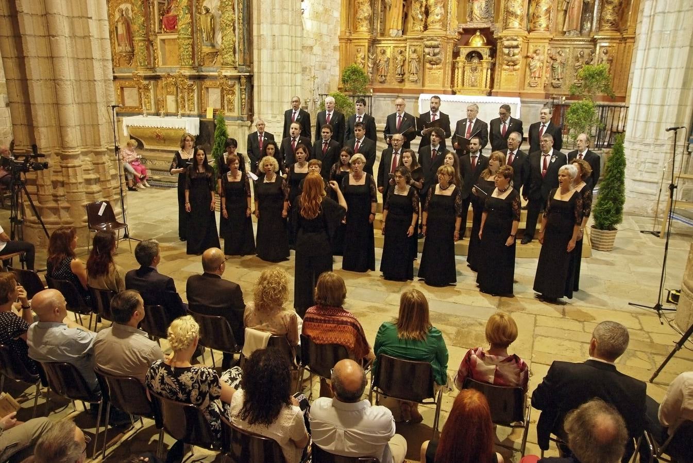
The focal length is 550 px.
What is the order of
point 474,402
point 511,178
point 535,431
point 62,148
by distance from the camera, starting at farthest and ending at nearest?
point 62,148 → point 511,178 → point 535,431 → point 474,402

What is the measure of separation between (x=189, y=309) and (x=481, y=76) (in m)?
11.9

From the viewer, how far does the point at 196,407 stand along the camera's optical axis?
9.32ft

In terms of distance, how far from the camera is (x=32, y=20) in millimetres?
6887

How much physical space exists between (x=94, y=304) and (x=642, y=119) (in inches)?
386

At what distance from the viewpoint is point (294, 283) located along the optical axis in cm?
562

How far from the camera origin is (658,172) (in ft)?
33.1

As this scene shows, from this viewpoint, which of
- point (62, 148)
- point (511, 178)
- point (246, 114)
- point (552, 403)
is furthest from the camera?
point (246, 114)

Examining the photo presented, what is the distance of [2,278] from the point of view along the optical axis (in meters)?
3.57

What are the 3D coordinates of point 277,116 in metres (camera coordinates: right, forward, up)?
(-1.51, 12.06, 2.54)

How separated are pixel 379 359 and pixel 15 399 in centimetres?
276

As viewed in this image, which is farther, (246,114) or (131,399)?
(246,114)

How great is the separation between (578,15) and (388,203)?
988 cm

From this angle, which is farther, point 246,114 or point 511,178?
point 246,114

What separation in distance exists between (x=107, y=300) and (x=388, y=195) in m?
3.29

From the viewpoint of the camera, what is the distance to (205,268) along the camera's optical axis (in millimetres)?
4066

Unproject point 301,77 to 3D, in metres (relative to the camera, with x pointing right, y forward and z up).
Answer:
(-1.01, 12.34, 3.46)

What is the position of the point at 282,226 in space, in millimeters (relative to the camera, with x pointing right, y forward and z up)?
(-837, 7137, 70)

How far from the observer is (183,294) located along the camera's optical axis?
19.9ft

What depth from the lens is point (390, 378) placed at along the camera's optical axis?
11.1 feet

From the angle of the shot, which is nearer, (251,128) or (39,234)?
(39,234)

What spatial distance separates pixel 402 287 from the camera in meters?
6.43

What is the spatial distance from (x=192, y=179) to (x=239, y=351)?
12.4 ft
